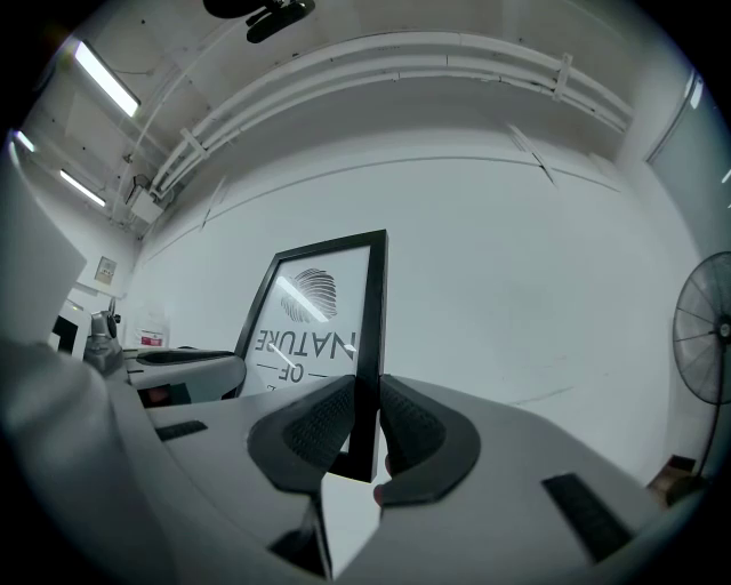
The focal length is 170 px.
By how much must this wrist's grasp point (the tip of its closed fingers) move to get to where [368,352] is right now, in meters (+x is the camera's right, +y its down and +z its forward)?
(0.009, -0.008, 0.013)

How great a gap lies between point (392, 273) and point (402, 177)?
19.43 inches

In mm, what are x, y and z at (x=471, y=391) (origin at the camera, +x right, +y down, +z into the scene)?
(314, 303, 424)

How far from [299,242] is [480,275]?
0.731m

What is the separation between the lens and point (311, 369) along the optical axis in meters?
0.126

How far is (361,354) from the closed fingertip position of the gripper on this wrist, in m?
0.016

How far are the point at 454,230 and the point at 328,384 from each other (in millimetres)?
664

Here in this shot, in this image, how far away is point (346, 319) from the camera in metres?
0.136

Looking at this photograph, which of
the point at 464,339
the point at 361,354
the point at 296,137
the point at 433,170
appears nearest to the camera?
the point at 361,354

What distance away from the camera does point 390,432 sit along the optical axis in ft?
0.281

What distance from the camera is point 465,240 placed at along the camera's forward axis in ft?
1.848

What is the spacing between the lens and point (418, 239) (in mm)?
605

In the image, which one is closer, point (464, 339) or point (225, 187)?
point (464, 339)

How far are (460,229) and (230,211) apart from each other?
1.462 meters

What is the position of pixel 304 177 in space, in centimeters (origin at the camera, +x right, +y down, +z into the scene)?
(-36.5, -66.7, 88.5)

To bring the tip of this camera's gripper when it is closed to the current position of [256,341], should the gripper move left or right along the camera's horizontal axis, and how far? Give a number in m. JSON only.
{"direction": "left", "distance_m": 0.099}

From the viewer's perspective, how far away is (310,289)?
158 mm

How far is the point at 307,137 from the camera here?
3.640 ft

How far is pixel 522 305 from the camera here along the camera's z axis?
0.452 metres

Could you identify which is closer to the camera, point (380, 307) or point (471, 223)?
point (380, 307)

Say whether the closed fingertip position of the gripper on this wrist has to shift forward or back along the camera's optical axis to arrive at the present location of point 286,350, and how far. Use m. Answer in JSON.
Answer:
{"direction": "forward", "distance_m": 0.030}

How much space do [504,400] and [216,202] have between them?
2217mm

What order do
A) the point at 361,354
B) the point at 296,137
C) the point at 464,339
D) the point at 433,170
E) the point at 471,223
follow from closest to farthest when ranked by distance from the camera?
1. the point at 361,354
2. the point at 464,339
3. the point at 471,223
4. the point at 433,170
5. the point at 296,137

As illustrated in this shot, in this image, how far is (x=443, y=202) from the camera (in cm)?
62.7

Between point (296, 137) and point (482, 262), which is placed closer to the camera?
point (482, 262)

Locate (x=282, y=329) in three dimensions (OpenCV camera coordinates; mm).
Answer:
(-76, 36, 146)

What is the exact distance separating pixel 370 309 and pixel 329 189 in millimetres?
869
